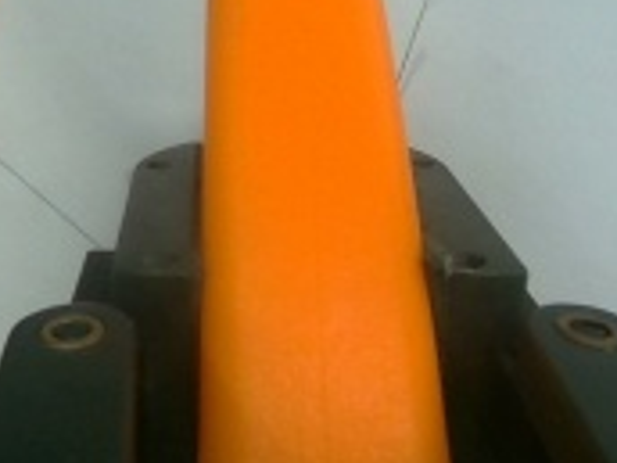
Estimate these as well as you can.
If I drew a straight line from the point at (116, 285) to the point at (91, 346), how long would it be? I need it in centimetres. A rough figure will do. Answer: approx 1 centimetre
What's the distance to the point at (116, 285) from the camera position? I need it in centimetres. A rough figure will do. Answer: Depth: 8 centimetres.
Which has the larger depth value, the point at (471, 91) or the point at (299, 87)? Answer: The point at (471, 91) is farther.
From this vantage point, how far off is the point at (34, 123)? I need it in centimetres. A rough figure will do. Answer: The camera is 16 centimetres from the point at (34, 123).
Say which is nearer to the lens: the point at (586, 134) or the point at (91, 346). Answer: The point at (91, 346) sits closer.
Give me the depth of the point at (432, 19). I need it in centimetres. A rough figure will do. Answer: About 18 centimetres from the camera.
Please estimate how far the point at (34, 123) lies from the point at (299, 87). I need it in centimetres. A rough figure will do. Answer: My estimate is 9 centimetres.
